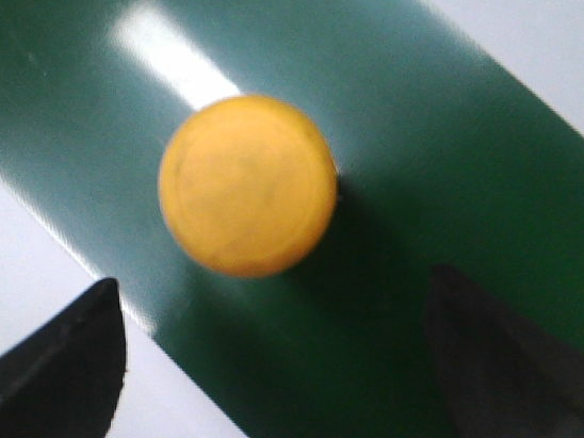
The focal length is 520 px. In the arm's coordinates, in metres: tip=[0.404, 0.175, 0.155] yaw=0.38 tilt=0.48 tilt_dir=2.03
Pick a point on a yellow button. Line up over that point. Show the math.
Yellow button: at (247, 174)
Spot straight below the gripper: (289, 285)
Offset right in the picture ≈ -0.007 m
Offset up in the picture ≈ 0.031 m
Picture right, in the arm's axes = (cos(yaw), sin(yaw)) = (cos(0.38), sin(0.38)) = (0.929, 0.371)
Picture up, in the arm's axes = (-sin(yaw), cos(yaw)) = (-0.371, 0.929)
Move = offset right × picture right + offset up × picture up = -0.007 × (0.929, 0.371) + 0.031 × (-0.371, 0.929) = (-0.018, 0.026) m
Goal = tip + move = (0.404, 0.175) + (-0.018, 0.026) = (0.386, 0.201) m
Distance to move = √((-0.018)² + 0.026²) = 0.032 m
Lined up to begin with (within 0.02 m)? 0.032 ≥ 0.02, so no
